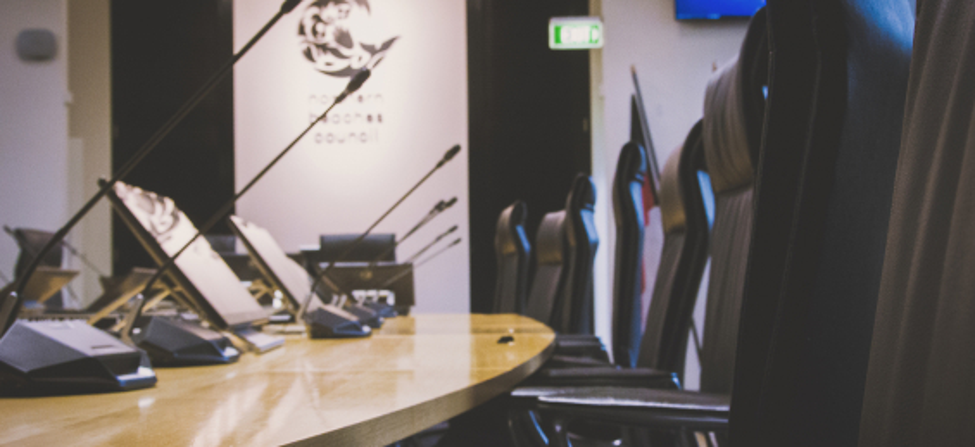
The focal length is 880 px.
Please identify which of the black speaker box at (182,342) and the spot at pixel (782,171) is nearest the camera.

spot at pixel (782,171)

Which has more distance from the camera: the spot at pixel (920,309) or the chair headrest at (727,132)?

chair headrest at (727,132)

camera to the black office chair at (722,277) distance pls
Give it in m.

1.731

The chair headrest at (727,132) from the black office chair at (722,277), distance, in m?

0.293

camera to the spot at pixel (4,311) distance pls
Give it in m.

1.173

